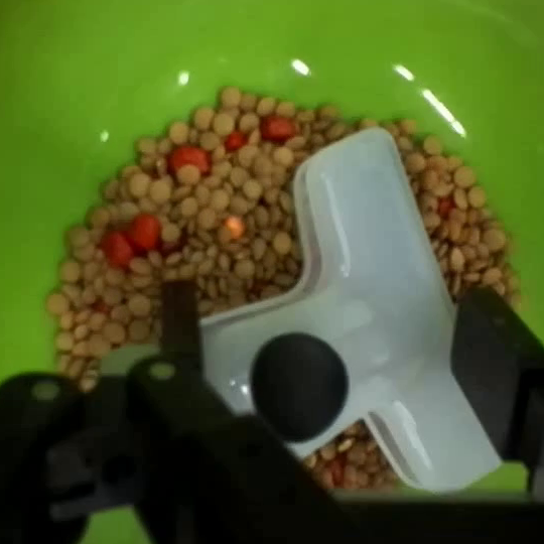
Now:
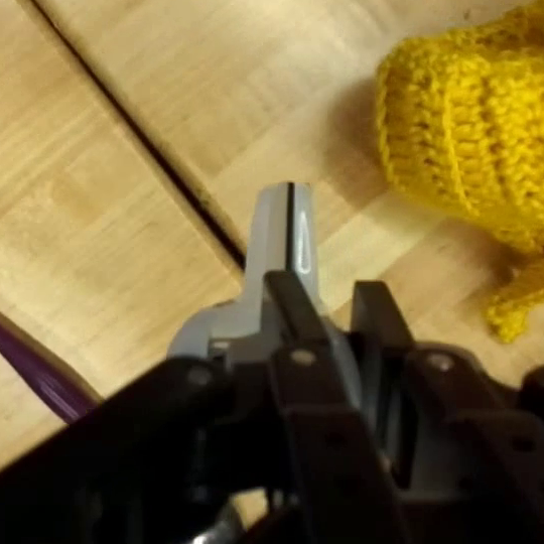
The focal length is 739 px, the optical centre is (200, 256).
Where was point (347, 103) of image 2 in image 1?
out of view
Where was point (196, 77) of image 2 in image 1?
out of view
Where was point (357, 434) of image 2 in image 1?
on the gripper
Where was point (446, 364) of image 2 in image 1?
on the gripper
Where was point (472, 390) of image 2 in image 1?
on the gripper
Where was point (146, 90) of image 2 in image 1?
out of view
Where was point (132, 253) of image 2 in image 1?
out of view
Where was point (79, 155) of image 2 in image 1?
out of view
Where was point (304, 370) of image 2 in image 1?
on the gripper
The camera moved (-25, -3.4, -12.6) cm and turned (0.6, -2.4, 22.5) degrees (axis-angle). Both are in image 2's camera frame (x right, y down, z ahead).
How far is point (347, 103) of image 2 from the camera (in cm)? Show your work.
Same point in image 1: out of view, so can't triangulate
Depth ≈ 32.5 cm
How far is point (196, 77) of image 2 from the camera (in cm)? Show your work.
Same point in image 1: out of view, so can't triangulate
Depth ≈ 32.5 cm
